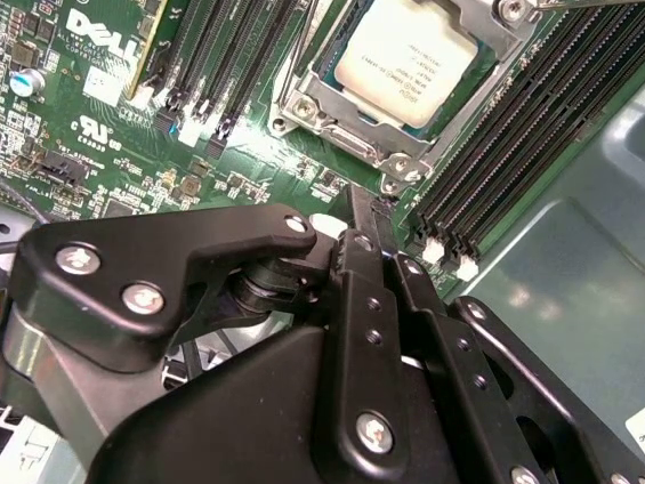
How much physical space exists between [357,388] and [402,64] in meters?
0.133

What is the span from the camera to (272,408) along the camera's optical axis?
6.7 cm

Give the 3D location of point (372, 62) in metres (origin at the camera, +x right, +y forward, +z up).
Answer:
(0.019, 0.165, 0.066)

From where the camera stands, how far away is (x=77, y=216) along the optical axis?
207 mm

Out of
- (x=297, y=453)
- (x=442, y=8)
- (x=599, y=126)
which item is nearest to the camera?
(x=297, y=453)

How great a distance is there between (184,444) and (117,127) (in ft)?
0.532

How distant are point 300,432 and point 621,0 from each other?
0.144m

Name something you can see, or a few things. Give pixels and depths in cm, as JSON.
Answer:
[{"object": "cpu cover", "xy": [306, 82], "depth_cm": 17.1}]

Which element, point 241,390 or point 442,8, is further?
point 442,8

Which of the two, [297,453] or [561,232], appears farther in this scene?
[561,232]

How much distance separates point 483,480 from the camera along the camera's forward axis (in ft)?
0.218

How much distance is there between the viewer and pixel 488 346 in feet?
0.356

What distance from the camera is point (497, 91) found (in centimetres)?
18.0

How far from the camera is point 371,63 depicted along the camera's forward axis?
0.165m

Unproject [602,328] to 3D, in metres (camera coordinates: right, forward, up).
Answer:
(0.097, 0.154, -0.030)

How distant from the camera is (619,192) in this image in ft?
0.560

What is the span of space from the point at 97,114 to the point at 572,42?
188 mm

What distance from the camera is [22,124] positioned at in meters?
0.183
